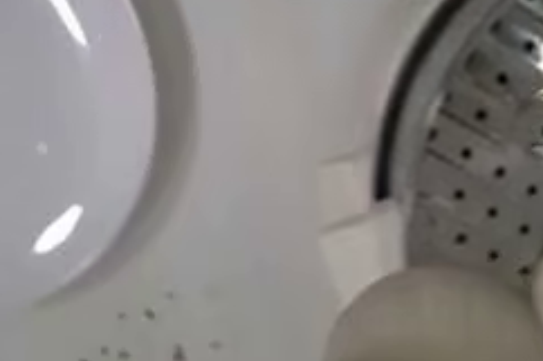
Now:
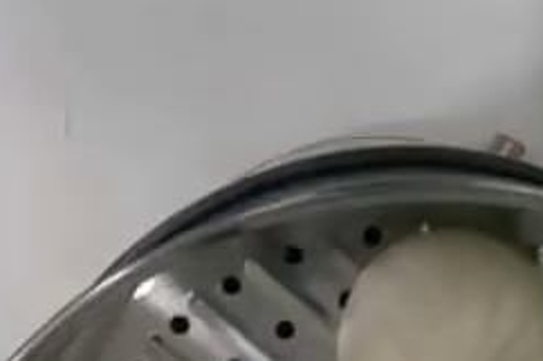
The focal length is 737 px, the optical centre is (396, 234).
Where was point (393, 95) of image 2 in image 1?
out of view
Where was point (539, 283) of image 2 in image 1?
out of view
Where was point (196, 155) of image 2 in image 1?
out of view
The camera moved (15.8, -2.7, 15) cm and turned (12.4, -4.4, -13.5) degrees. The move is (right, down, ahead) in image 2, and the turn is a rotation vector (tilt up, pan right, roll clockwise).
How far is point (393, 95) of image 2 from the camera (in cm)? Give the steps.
Match in image 1: out of view, so can't triangulate
Estimated depth ~ 39.4 cm
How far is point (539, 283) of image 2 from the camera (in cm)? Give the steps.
Match in image 1: out of view, so can't triangulate
Estimated depth ~ 24.9 cm
